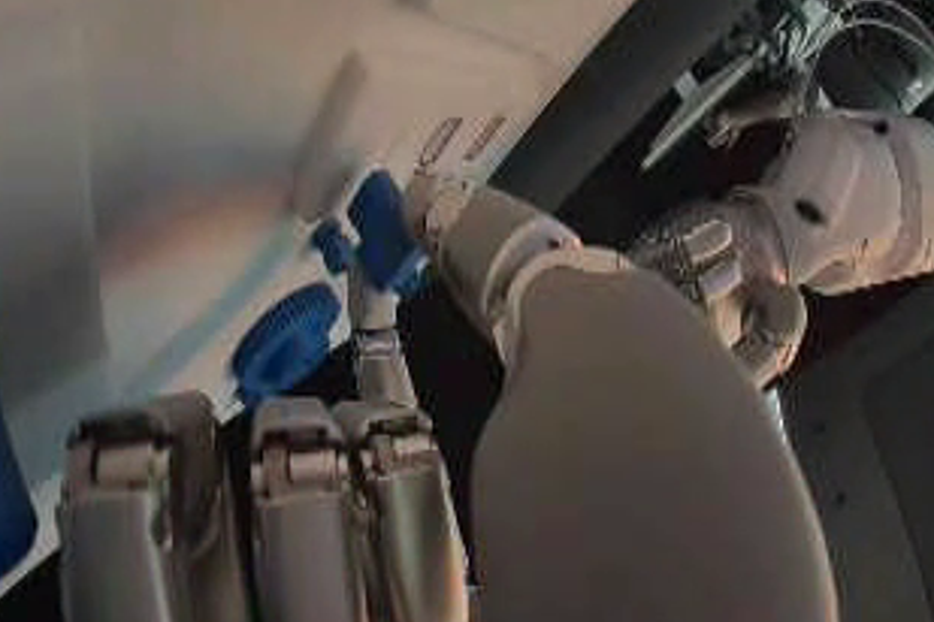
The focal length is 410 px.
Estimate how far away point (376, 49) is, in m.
0.093
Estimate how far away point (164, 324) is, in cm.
10.7
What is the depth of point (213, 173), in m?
0.083
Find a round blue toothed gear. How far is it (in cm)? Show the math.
Pixel: (288, 342)
Edges: (239, 391), (333, 297)
Size in the image = √((333 − 239)² + (391 − 297)²) = 133 px
True size ≈ 6.2 cm
Distance = focal length × true size / size in the image = 410 × 6.2 / 133 = 19.1 cm
